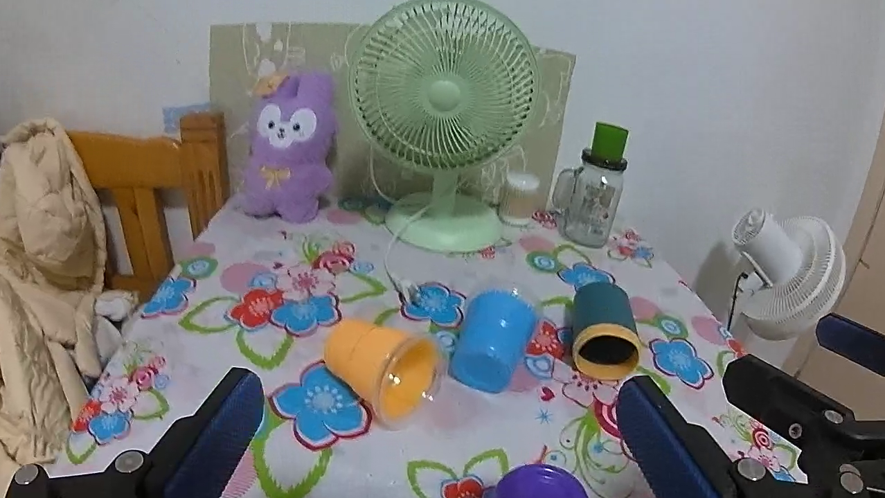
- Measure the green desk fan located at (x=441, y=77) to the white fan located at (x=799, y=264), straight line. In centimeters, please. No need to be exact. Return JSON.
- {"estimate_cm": 79}
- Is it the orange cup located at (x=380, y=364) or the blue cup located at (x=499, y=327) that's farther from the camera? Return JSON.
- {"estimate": "blue cup"}
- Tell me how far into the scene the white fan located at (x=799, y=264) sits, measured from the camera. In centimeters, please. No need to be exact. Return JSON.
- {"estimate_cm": 63}
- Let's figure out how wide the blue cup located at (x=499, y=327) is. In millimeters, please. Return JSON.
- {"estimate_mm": 56}
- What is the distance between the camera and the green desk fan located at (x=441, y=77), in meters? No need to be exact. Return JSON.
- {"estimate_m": 0.43}
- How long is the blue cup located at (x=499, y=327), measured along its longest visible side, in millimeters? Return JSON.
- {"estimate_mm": 92}
